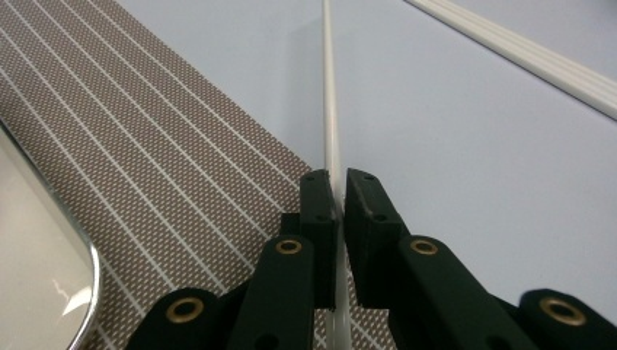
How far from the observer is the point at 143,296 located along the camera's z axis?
11.5 cm

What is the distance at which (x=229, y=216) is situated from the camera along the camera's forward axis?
0.440 ft

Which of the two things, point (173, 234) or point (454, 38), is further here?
point (454, 38)

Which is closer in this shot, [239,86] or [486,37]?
[239,86]

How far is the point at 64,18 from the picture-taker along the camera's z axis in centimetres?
19.4

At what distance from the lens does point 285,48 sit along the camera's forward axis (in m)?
0.19

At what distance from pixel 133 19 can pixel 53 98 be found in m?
0.07

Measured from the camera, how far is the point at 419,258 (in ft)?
0.22

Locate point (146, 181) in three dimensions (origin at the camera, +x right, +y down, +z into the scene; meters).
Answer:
(-0.072, 0.003, 0.140)

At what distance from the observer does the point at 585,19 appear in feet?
0.77

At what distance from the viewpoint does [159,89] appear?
6.64 inches

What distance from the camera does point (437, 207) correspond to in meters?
0.14

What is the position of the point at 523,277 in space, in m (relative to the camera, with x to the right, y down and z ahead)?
(0.089, 0.043, 0.131)

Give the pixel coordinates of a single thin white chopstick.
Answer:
(328,110)

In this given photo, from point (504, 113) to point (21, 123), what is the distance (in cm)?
25.2

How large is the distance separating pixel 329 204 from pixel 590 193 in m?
0.15

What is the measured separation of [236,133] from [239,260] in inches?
2.51

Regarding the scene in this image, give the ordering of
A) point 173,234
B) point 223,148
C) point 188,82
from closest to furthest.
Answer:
point 173,234 → point 223,148 → point 188,82
